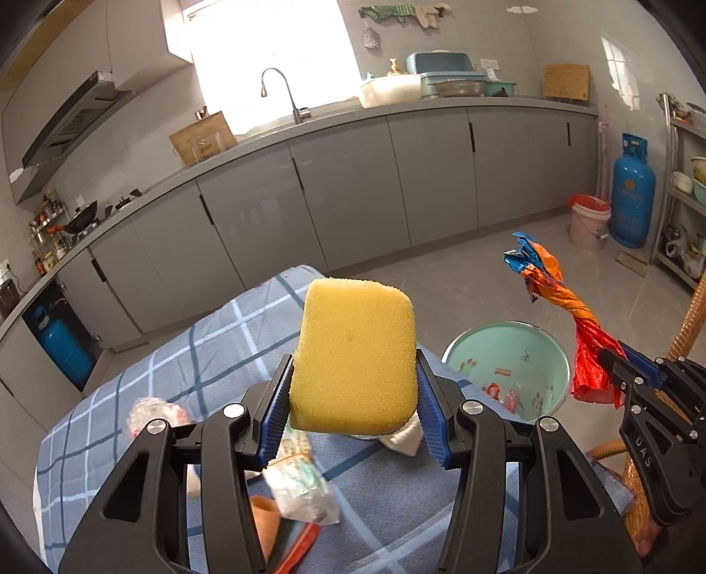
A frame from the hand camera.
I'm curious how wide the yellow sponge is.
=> In reality, the yellow sponge is 48 mm wide.
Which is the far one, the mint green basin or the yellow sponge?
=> Seen from the camera, of the mint green basin and the yellow sponge the further one is the mint green basin.
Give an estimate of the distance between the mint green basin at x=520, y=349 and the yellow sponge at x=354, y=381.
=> The Euclidean distance from the mint green basin at x=520, y=349 to the yellow sponge at x=354, y=381 measures 474 mm.
